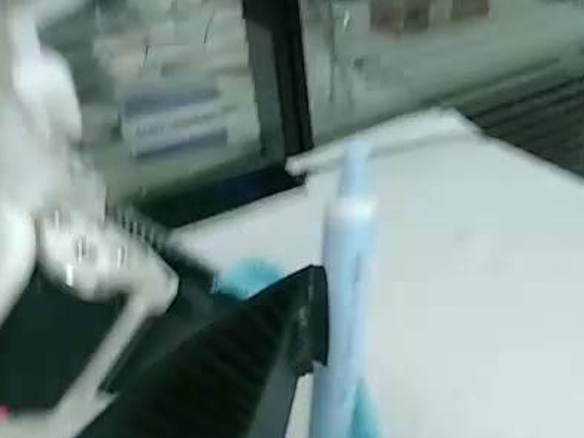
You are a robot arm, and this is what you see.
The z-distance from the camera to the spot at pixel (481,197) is 0.701 meters.
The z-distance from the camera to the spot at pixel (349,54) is 0.789 meters.
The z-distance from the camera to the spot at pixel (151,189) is 0.778 meters.
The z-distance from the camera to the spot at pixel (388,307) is 0.570 meters.
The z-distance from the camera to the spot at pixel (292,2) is 0.716 meters.
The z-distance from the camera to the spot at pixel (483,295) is 0.564 meters.
